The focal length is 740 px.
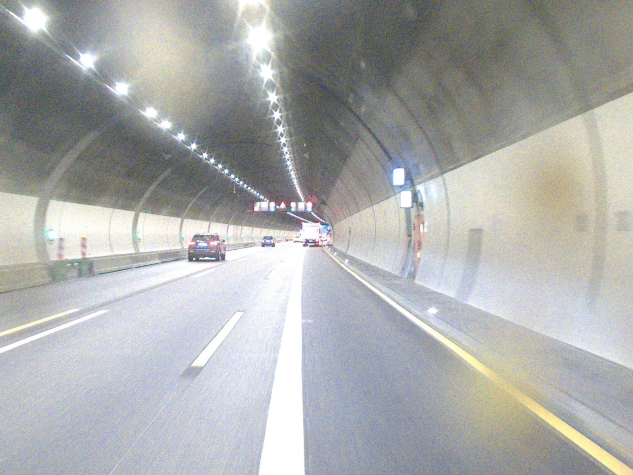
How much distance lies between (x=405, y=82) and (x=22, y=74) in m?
14.4

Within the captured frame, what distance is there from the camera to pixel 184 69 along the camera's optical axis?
1235 inches

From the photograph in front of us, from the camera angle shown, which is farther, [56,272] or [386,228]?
[386,228]

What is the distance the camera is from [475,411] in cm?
665

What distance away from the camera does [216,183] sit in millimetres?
77043

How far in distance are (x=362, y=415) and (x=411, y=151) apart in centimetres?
1691

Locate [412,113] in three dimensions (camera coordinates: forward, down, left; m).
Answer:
(19.54, -3.15, -2.54)

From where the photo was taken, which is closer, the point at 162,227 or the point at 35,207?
the point at 35,207

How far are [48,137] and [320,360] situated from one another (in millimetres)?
26419

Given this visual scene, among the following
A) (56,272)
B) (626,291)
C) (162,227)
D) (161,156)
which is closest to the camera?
(626,291)

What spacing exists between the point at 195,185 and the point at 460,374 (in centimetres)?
6202

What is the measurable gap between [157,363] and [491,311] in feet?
25.2

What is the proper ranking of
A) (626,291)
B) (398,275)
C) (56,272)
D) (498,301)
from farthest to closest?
(398,275) > (56,272) > (498,301) > (626,291)

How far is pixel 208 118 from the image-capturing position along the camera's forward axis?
43.9 meters

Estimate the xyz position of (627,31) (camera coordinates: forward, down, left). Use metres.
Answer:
(8.09, -2.15, -3.42)

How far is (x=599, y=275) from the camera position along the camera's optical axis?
967 centimetres

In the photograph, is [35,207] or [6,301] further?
[35,207]

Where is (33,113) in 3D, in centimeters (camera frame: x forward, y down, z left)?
(2880, -463, 1112)

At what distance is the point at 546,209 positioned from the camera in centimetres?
1191

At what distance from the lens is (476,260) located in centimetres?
1617

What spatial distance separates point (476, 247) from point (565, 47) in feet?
23.6

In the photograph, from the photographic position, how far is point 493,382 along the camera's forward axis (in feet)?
26.1

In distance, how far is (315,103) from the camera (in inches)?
1212
